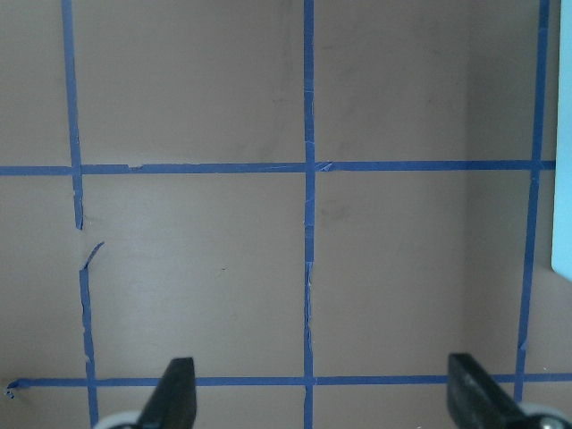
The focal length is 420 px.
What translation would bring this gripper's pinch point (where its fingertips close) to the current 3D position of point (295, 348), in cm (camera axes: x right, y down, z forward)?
(-0.3, 9.3, 30.8)

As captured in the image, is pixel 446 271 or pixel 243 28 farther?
pixel 446 271

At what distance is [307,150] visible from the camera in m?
0.436

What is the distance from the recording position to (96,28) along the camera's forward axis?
0.417 metres

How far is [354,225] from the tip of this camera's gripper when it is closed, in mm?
297

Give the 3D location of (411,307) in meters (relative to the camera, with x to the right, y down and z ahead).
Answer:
(0.137, 0.104, 0.462)

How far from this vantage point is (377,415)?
1.576ft

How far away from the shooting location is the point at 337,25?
16.44 inches

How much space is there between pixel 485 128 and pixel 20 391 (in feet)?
1.951

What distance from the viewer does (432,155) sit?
0.437 metres

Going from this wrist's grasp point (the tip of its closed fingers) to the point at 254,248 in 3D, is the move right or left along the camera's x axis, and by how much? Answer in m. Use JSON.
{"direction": "left", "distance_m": 0.048}

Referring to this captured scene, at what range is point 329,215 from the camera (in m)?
0.446

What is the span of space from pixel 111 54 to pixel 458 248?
41.7cm

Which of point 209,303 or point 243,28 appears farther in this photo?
point 209,303

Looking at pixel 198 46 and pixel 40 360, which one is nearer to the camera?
pixel 198 46

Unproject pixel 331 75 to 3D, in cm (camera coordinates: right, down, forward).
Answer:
(4.4, -14.2, 42.5)

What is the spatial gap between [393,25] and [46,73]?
357mm

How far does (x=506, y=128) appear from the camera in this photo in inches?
17.04

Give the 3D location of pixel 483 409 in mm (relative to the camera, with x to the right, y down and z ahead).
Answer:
(56, 56, 119)

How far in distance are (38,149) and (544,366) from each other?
1.990 feet

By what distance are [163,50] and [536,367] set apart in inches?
21.12

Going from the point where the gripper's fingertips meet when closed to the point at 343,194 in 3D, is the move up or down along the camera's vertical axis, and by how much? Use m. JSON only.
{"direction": "up", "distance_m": 0.079}

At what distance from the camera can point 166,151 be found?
43.6 cm

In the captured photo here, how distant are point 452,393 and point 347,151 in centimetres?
32.2

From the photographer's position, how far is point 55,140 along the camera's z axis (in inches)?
17.09
